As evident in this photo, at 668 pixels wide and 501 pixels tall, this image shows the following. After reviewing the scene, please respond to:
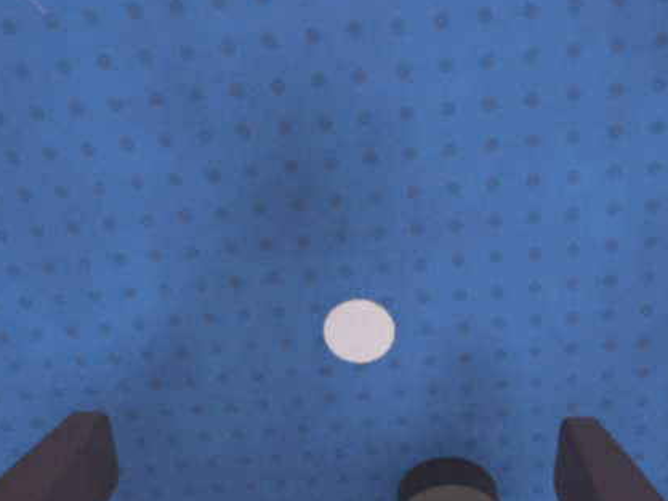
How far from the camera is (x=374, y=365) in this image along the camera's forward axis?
0.245m

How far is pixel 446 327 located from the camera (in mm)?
236

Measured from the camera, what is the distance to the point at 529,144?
210mm

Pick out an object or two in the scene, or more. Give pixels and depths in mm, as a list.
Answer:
- coin (359, 330): 237 mm

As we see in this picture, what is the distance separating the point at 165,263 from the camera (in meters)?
0.235

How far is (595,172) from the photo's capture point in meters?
0.211

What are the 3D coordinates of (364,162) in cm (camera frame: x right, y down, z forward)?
(1.0, -2.9, 21.6)

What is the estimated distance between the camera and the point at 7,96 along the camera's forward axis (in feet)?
0.715

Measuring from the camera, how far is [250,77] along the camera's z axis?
209 millimetres

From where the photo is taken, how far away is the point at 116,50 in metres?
0.210

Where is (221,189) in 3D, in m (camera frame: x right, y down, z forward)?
(-0.037, -0.020, 0.224)
